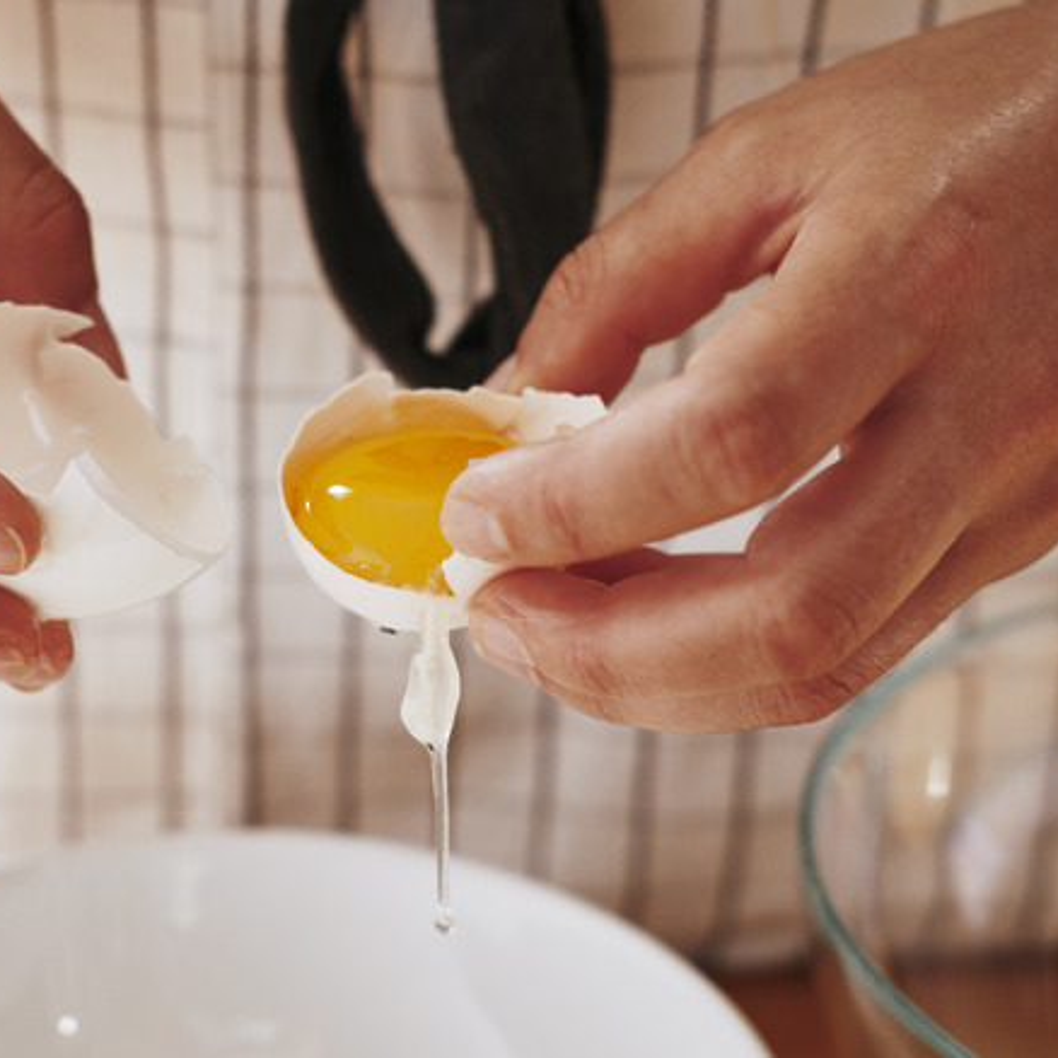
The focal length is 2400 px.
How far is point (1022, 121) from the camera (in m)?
0.307
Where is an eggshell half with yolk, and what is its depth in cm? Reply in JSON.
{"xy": [409, 419], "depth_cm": 34.8}
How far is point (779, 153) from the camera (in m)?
0.311
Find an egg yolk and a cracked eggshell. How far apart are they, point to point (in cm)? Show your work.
Egg yolk: at (387, 503), depth ≈ 32.8 cm
Cracked eggshell: at (66, 457), depth ≈ 33.6 cm
Offset across the image ≈ 4.5 cm
Depth offset = 33.6 - 32.8 = 0.8 cm
Distance = √(offset across the image² + depth offset²) = √(4.5² + 0.8²) = 4.6 cm
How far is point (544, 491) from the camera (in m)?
0.290
